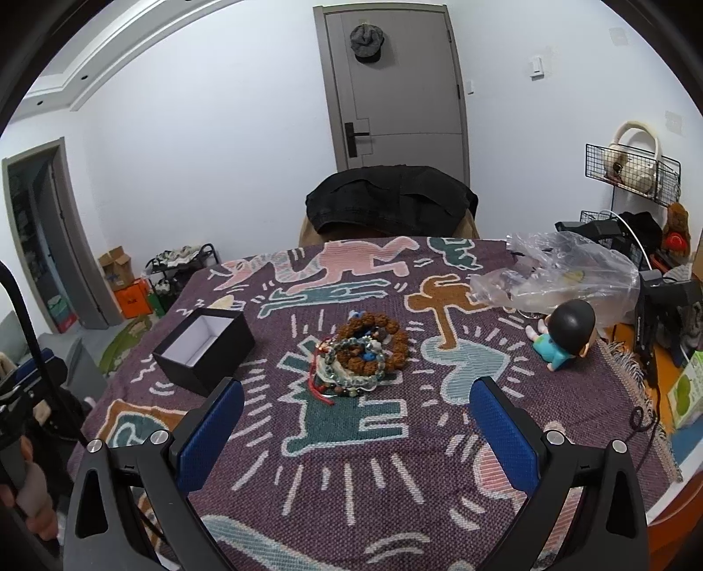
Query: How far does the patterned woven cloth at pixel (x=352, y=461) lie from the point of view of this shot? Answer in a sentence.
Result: The distance between the lens and the patterned woven cloth at pixel (x=352, y=461) is 217 millimeters.
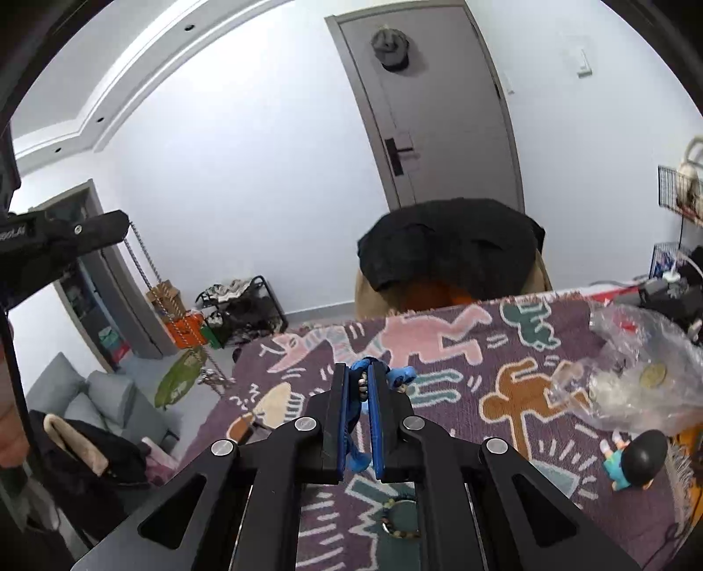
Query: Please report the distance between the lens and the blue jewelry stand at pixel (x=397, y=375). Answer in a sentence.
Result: From the viewpoint of this photo, the blue jewelry stand at pixel (x=397, y=375) is 131 millimeters away.
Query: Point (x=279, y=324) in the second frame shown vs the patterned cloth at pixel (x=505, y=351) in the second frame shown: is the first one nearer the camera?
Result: No
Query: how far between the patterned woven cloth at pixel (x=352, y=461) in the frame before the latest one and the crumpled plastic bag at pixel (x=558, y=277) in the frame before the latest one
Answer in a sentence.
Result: distance from the patterned woven cloth at pixel (x=352, y=461) in the frame before the latest one to the crumpled plastic bag at pixel (x=558, y=277) in the frame before the latest one is roughly 349 millimeters
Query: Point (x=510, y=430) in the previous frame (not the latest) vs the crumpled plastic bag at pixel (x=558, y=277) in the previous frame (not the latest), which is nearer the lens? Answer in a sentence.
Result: Between point (x=510, y=430) in the previous frame (not the latest) and the crumpled plastic bag at pixel (x=558, y=277) in the previous frame (not the latest), the lens is nearest to point (x=510, y=430) in the previous frame (not the latest).
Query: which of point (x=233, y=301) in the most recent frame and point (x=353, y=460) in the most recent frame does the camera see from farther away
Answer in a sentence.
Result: Of point (x=233, y=301) in the most recent frame and point (x=353, y=460) in the most recent frame, the more remote from the camera is point (x=233, y=301) in the most recent frame.
